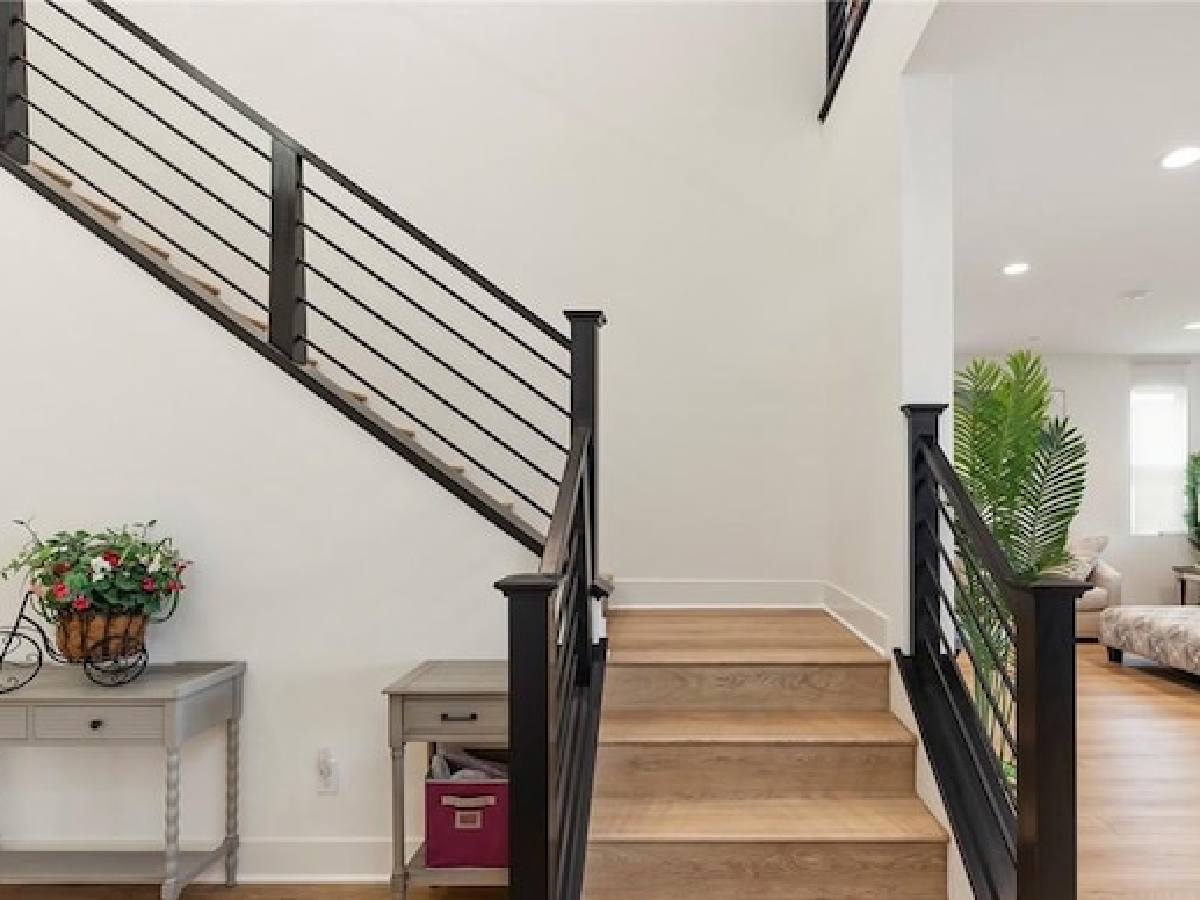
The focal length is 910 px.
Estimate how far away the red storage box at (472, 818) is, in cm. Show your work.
Endpoints: (466, 779), (466, 867)
Physical span ~ 28.6 cm
Apparent span = 867 - 779 = 88 px
Distance from the camera = focal length * physical span / apparent span = 910 * 28.6 / 88 = 295.8 cm
